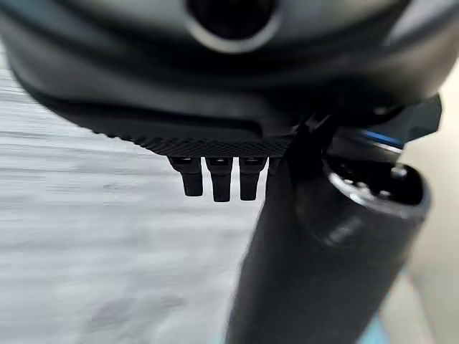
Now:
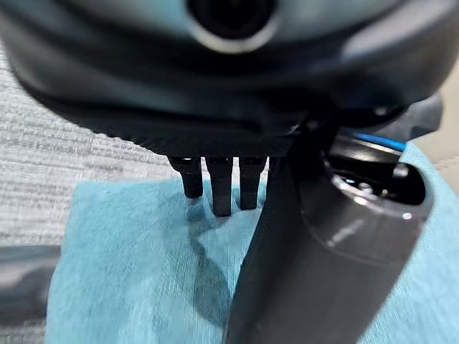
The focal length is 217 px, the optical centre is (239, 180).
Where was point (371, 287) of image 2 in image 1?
on the gripper
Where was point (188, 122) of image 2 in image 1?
on the gripper
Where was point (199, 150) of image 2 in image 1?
on the gripper
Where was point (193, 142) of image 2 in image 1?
on the gripper
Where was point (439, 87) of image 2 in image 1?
on the gripper
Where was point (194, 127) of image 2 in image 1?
on the gripper
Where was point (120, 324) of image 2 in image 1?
out of view
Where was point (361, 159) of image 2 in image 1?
moved
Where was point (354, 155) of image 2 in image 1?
moved
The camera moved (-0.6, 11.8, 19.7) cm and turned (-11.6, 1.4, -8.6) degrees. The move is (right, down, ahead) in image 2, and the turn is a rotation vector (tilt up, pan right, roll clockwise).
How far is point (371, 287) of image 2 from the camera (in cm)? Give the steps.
In image 1: it moves with the camera, so can't triangulate
Depth ≈ 6.3 cm
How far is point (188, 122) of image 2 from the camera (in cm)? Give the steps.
In image 1: it moves with the camera, so can't triangulate
Depth ≈ 6.7 cm
